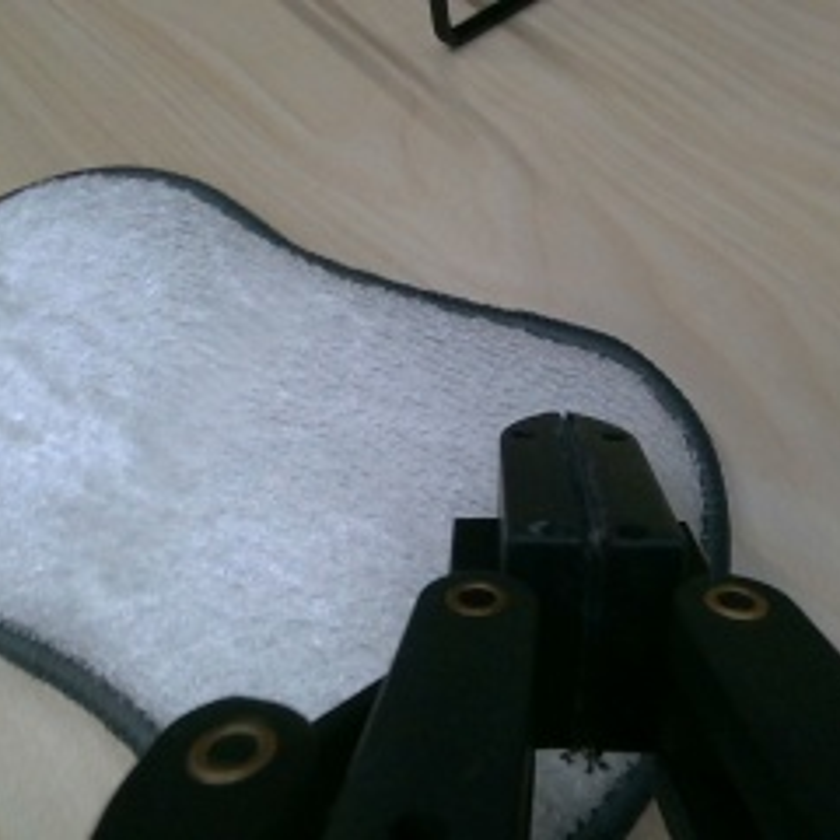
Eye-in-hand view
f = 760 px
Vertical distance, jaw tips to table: 2.4 centimeters
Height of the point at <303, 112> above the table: 0.0 centimeters
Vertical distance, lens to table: 12.8 centimeters
